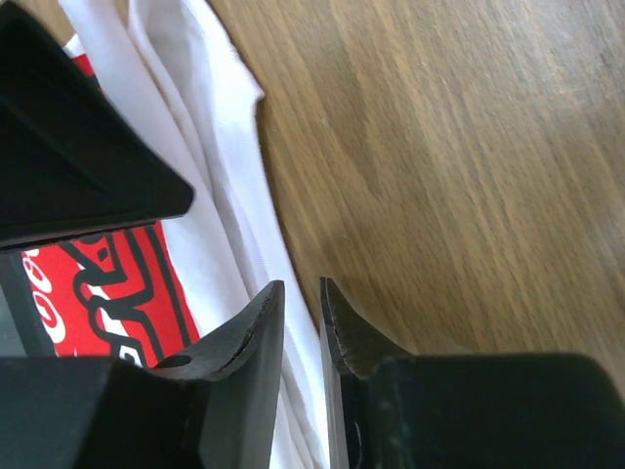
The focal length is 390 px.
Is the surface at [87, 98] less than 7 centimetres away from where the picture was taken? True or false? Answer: False.
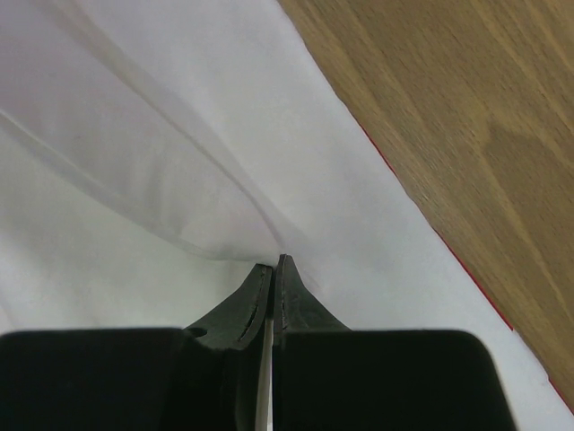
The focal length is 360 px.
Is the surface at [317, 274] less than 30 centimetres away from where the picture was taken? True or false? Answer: True.
